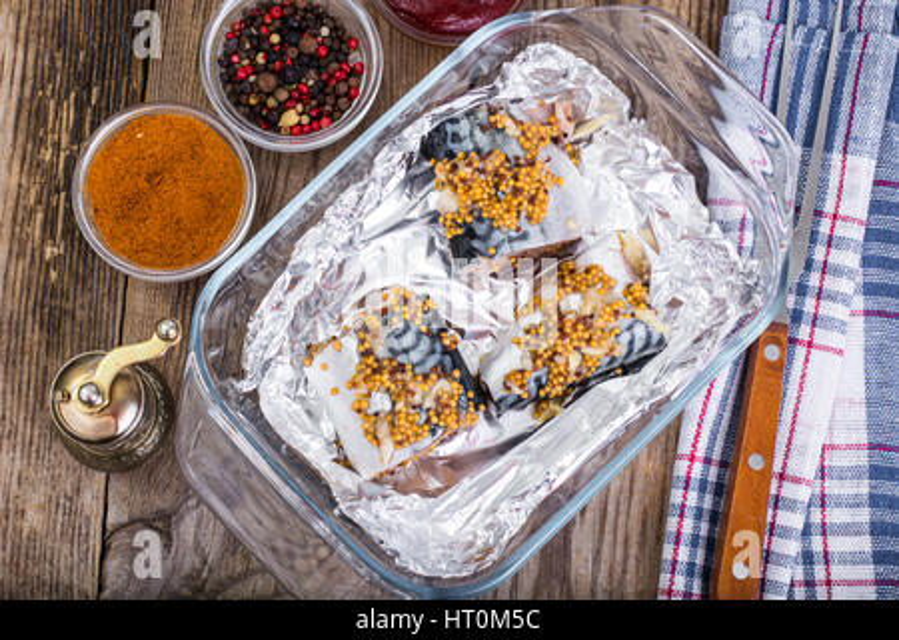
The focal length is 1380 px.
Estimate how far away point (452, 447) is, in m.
0.60
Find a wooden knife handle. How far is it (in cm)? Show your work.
Pixel: (752, 471)
Endpoints: (732, 599), (776, 323)
Span in the image = √((776 − 732)² + (599 − 323)²) = 279 px
Physical span ≈ 12.3 cm
Distance from the camera = focal length × physical span ÷ span in the image = 1380 × 12.3 ÷ 279 = 60.8 cm
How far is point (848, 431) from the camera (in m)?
0.62
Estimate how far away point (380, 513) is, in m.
0.59
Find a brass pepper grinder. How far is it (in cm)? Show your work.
Pixel: (114, 403)
Endpoints: (78, 459), (170, 321)
Span in the image = √((170 − 78)² + (459 − 321)²) = 166 px
Physical span ≈ 6.9 cm
Distance from the camera = focal length × physical span ÷ span in the image = 1380 × 6.9 ÷ 166 = 57.4 cm
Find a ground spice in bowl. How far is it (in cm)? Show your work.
Pixel: (164, 191)
Endpoints: (88, 209), (244, 177)
Span in the image = √((244 − 88)² + (209 − 177)²) = 159 px
Physical span ≈ 6.9 cm
Distance from the camera = focal length × physical span ÷ span in the image = 1380 × 6.9 ÷ 159 = 59.9 cm
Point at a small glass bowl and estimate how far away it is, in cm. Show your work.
Pixel: (86, 207)
Endpoints: (74, 171), (252, 219)
Span in the image = √((252 − 74)² + (219 − 171)²) = 184 px
Physical span ≈ 8.0 cm
Distance from the camera = focal length × physical span ÷ span in the image = 1380 × 8.0 ÷ 184 = 60.0 cm
